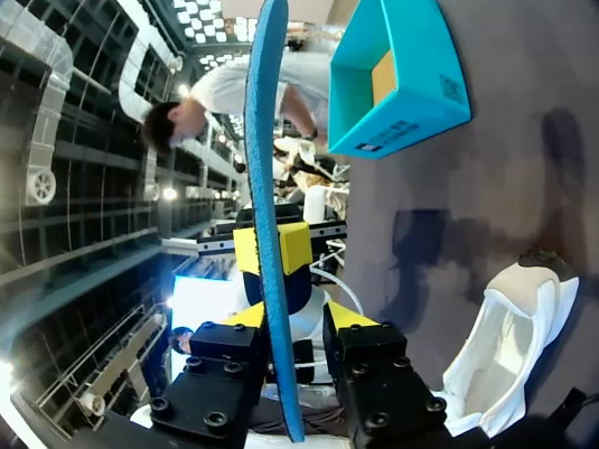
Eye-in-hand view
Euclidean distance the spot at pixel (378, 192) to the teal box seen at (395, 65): 0.4m.
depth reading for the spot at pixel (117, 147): 4.0m.
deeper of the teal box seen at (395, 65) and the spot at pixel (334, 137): The spot at pixel (334, 137).
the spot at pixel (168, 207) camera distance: 6.2m.
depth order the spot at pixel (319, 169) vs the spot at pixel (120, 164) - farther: The spot at pixel (120, 164).
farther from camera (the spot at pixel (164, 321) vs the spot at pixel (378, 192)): The spot at pixel (164, 321).
